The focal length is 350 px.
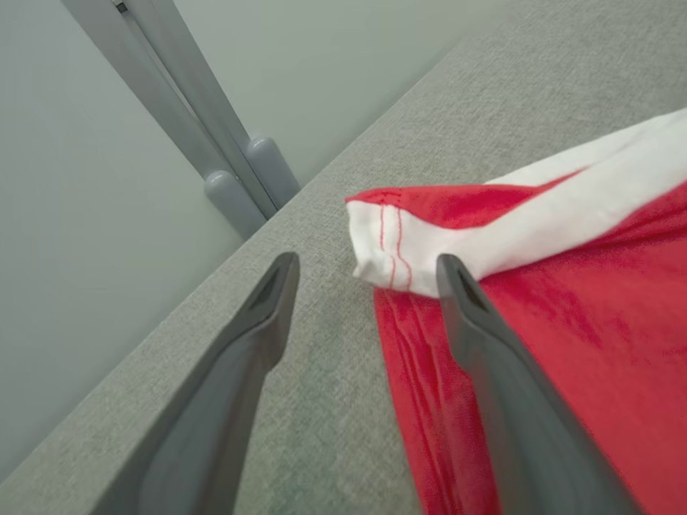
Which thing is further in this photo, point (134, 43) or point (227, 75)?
point (227, 75)

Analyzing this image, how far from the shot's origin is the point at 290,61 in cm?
39.5

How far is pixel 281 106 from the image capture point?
418 millimetres

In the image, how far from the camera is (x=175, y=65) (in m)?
0.32

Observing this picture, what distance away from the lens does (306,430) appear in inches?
4.30

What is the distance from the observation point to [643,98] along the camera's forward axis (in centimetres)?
14.8

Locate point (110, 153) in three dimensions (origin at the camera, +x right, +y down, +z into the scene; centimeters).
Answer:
(-21.7, -9.7, 32.3)

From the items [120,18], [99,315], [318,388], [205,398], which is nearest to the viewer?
[205,398]

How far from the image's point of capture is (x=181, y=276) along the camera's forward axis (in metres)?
0.44

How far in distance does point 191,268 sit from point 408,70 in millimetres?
425

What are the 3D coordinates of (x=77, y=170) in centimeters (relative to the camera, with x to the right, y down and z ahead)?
(-24.1, -7.9, 31.3)

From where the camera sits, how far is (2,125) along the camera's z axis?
26.3 centimetres

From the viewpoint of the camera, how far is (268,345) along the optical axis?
3.29 inches

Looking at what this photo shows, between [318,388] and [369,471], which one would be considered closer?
[369,471]

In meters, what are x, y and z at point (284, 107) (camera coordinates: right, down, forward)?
(-0.072, -0.183, 0.421)

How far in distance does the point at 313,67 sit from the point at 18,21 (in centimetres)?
27.5

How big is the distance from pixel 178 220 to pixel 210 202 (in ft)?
0.14

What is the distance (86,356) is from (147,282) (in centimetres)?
11.0

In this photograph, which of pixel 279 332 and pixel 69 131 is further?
pixel 69 131

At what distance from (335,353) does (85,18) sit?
330 millimetres

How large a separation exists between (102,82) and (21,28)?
0.06 meters

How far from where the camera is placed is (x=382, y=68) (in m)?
0.49

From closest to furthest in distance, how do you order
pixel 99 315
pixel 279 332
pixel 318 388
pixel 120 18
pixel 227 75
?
pixel 279 332 < pixel 318 388 < pixel 120 18 < pixel 227 75 < pixel 99 315
